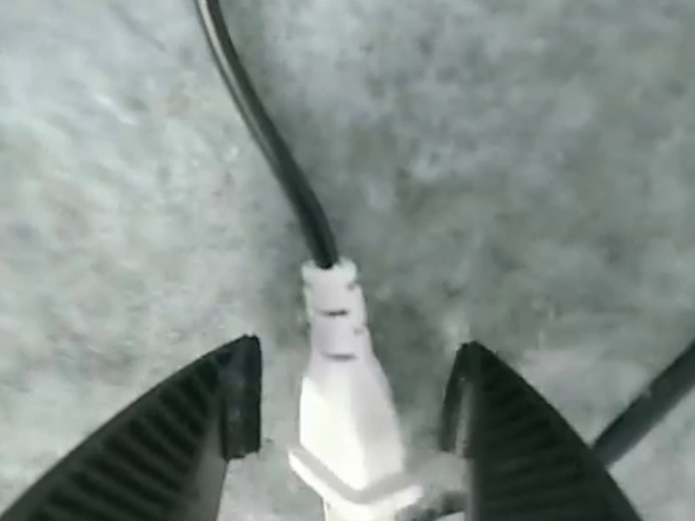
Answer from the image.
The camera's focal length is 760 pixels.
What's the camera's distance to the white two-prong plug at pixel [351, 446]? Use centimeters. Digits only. 12.9
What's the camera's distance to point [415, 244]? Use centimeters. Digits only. 12.8
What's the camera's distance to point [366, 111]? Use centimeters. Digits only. 11.7
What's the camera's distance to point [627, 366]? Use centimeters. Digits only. 14.1
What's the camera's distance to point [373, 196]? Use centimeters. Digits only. 12.4
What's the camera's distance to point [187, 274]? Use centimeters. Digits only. 13.0
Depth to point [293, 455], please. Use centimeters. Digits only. 13.8
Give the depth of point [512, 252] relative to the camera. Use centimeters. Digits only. 12.9
